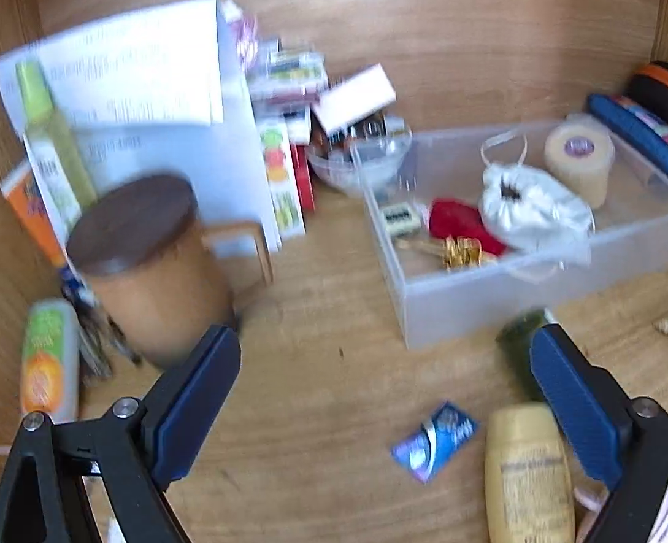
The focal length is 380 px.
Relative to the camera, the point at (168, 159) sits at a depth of 267 millimeters.
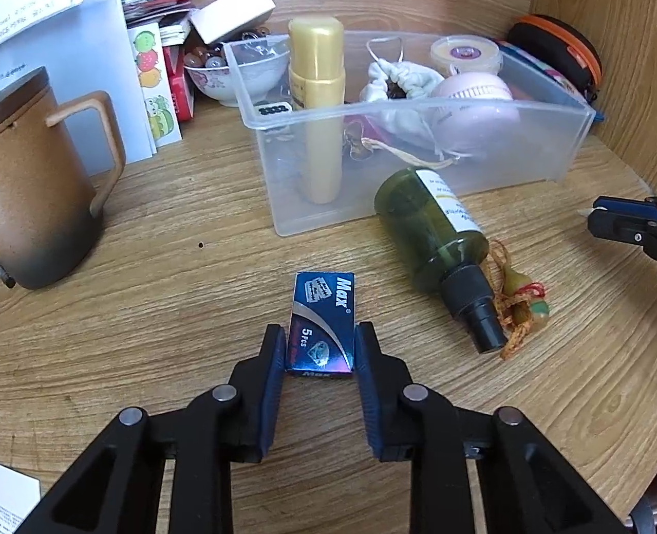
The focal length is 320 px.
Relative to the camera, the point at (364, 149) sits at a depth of 137 millimeters.
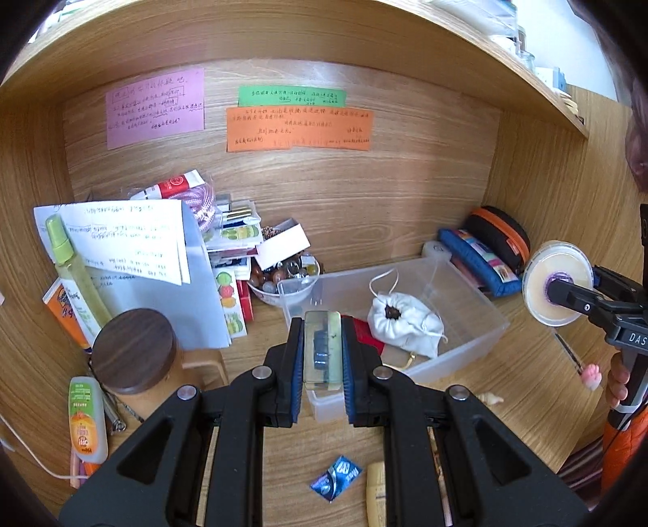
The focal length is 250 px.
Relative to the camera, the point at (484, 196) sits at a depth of 474 millimeters.
